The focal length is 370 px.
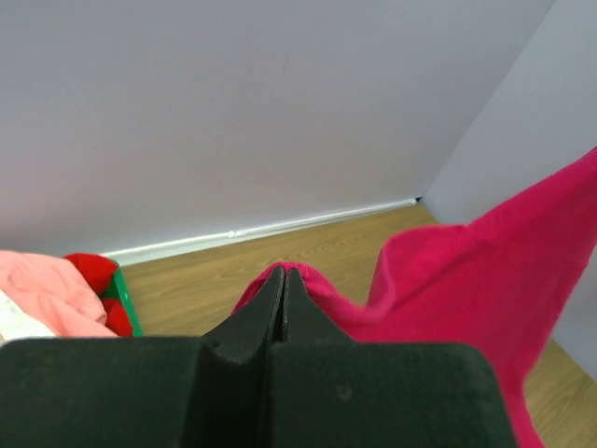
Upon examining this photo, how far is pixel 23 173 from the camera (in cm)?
43.5

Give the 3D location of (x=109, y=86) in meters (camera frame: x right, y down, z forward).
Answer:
(-0.219, -0.162, 0.413)

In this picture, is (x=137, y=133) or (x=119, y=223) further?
(x=119, y=223)

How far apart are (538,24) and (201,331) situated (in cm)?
84.7

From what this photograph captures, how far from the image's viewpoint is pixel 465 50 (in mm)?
662

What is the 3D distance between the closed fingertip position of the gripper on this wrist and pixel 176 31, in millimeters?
376

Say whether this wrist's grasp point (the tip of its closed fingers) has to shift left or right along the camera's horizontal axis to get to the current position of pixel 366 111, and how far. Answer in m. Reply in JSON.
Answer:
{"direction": "right", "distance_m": 0.123}

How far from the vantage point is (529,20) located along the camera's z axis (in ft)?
2.26

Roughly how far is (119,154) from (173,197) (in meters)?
0.12

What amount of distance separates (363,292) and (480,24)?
20.53 inches

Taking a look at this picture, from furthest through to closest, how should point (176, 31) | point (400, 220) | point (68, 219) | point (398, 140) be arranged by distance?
point (400, 220), point (398, 140), point (68, 219), point (176, 31)

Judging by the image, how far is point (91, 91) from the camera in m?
0.41

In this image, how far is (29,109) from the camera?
39.1cm

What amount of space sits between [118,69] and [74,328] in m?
0.30

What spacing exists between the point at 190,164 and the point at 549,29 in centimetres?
72.5

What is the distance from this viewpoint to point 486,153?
0.84m

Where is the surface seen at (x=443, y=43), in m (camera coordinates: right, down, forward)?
(0.246, -0.319, 0.624)

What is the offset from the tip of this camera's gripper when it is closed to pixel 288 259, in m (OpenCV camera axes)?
(-0.017, 0.039, 0.547)

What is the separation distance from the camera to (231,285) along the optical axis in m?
0.61

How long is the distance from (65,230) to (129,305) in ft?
0.52

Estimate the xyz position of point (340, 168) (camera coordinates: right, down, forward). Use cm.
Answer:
(8.0, -12.0, 73.3)

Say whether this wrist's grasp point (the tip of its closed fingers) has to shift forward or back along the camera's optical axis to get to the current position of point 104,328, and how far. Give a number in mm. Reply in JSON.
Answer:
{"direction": "forward", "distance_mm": 280}

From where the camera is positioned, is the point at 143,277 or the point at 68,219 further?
the point at 143,277

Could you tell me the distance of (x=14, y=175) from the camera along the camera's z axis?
0.43m

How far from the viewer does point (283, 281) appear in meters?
0.12

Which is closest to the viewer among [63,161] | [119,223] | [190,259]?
[63,161]

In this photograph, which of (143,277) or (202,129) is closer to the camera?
(202,129)
